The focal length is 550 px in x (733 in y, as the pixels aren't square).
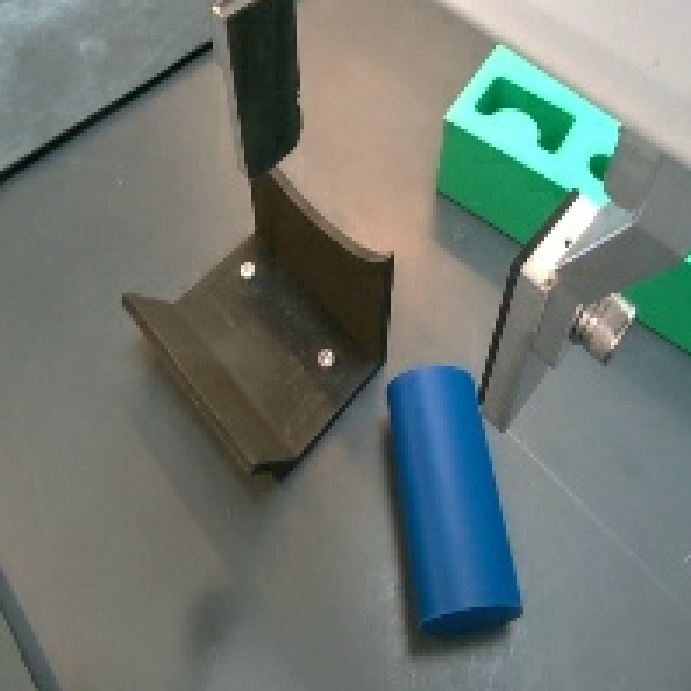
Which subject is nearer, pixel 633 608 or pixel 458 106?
pixel 633 608

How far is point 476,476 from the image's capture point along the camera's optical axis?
0.271 m

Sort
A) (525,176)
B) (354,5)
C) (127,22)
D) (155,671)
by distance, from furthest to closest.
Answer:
(354,5)
(127,22)
(525,176)
(155,671)

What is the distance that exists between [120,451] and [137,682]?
9.9 cm

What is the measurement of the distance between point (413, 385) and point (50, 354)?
23.1 cm

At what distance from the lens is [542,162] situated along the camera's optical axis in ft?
1.158

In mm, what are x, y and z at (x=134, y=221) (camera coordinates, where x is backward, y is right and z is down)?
(-398, -154, -68)

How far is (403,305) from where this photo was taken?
1.195 feet

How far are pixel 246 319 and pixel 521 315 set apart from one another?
0.837ft

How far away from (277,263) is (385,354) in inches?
3.59

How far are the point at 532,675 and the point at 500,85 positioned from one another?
29.7cm

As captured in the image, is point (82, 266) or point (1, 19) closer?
point (82, 266)

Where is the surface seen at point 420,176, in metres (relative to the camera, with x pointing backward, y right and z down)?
(-0.420, 0.058, -0.098)

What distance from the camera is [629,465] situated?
31.2cm

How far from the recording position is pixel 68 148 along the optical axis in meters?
0.433

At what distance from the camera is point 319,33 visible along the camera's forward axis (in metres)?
0.504

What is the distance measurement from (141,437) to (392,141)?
256 millimetres

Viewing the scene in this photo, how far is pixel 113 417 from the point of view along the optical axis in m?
0.327

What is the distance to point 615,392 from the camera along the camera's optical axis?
1.096 ft

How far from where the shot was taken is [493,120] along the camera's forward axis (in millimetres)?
372

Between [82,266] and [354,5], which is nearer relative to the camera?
[82,266]

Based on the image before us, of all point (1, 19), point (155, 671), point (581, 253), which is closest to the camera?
point (581, 253)

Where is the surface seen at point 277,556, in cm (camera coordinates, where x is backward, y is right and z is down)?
(-28.9, -3.6, 8.5)
